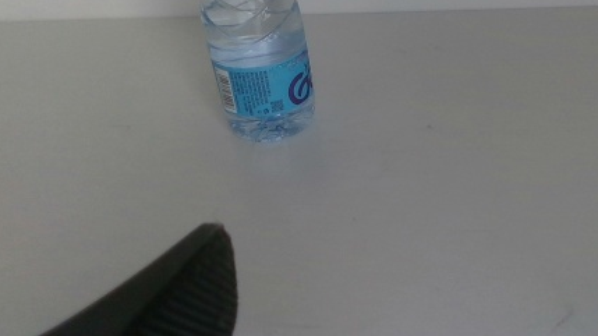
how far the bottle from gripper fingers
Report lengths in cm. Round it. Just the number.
29

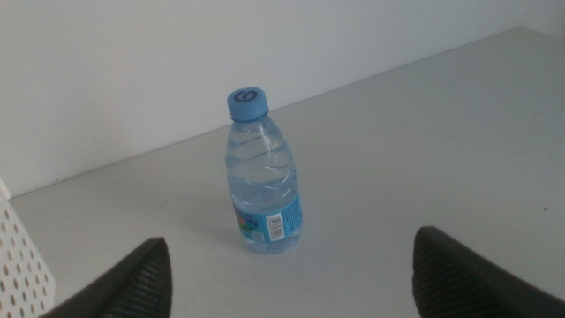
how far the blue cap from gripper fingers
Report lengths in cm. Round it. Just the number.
21

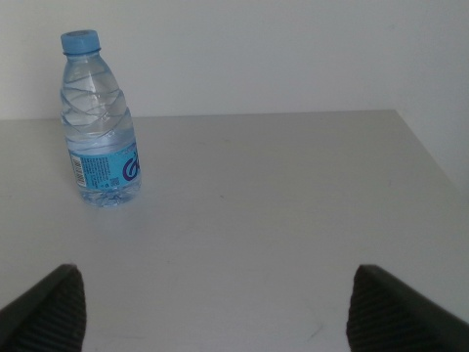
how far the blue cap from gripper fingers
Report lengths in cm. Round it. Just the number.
30

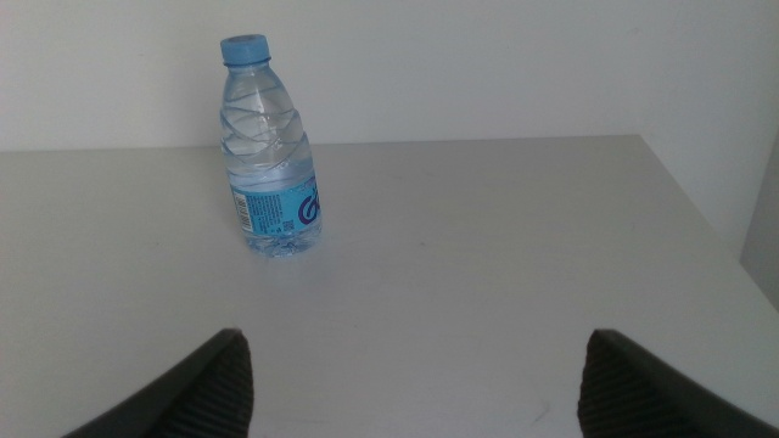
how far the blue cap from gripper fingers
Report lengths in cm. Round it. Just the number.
29

